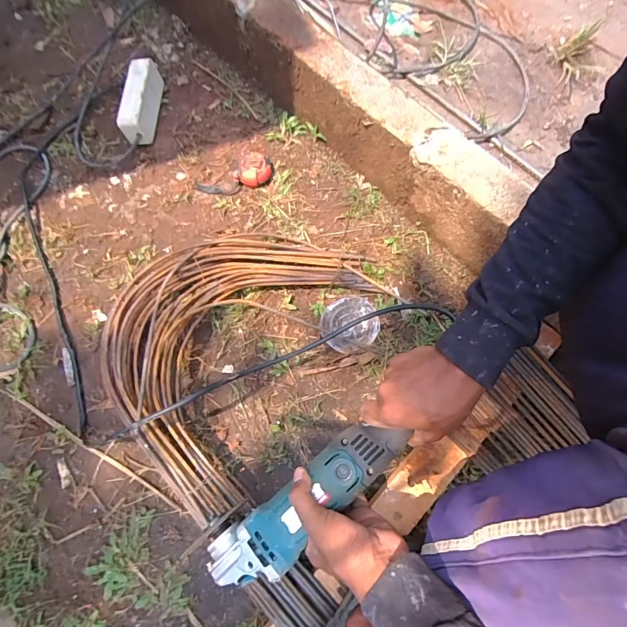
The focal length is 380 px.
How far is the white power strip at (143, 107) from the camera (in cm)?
69.9
